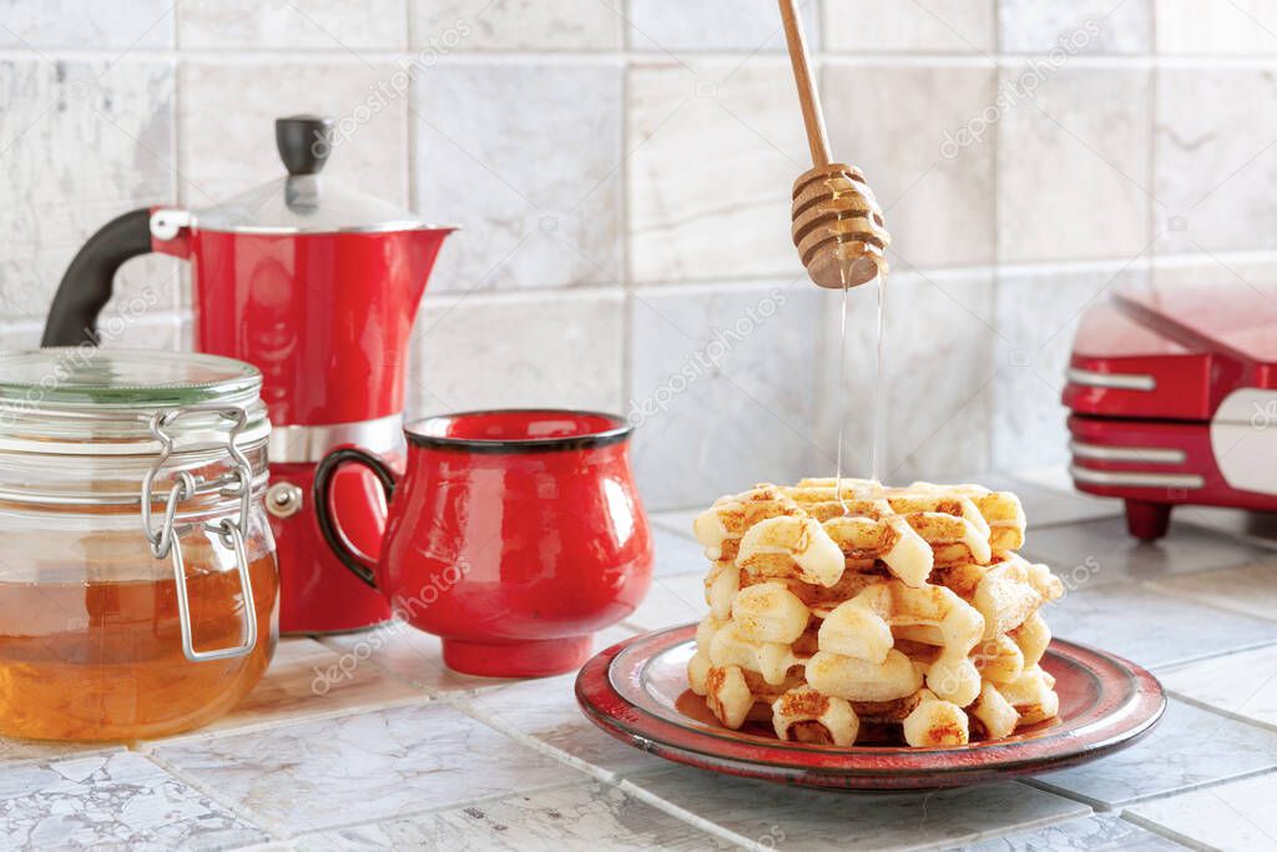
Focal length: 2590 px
### Check whether the metal clasp on jar measures more than 3 inches from side to side. Write 1 for yes and 0 for no.
0

### Check whether the red moka pot measures more than 4 inches from side to side. Write 1 for yes and 0 for no.
1

### Check whether the red enamel mug measures more than 3.6 inches from side to side. Write 1 for yes and 0 for no.
1

### What's the overall length of the metal clasp on jar (inches)?
In the real world, the longest dimension of the metal clasp on jar is about 3 inches.

### How far does the ceramic plate at <693, 737> extend at its longest (inches)?
Tip to tip, the ceramic plate at <693, 737> measures about 7 inches.

### Hey, which is nearer the camera, the red moka pot or the ceramic plate at <693, 737>?
Of the ceramic plate at <693, 737> and the red moka pot, the one nearer the lens is the ceramic plate.

### Depth reading at the red enamel mug (inches)?
From the lens, the red enamel mug is about 37 inches away.

### Please report the distance between the lens and the metal clasp on jar. Give it in inches.
The distance between the lens and the metal clasp on jar is 36 inches.

